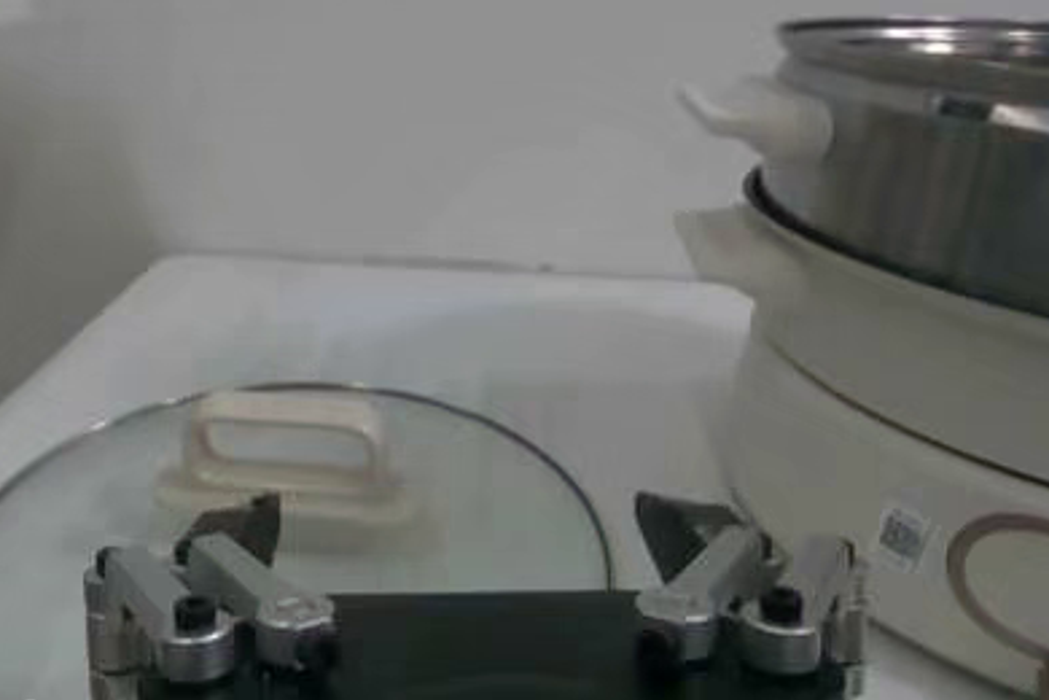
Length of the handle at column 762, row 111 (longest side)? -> 5.3 centimeters
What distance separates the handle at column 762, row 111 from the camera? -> 34.1 centimeters
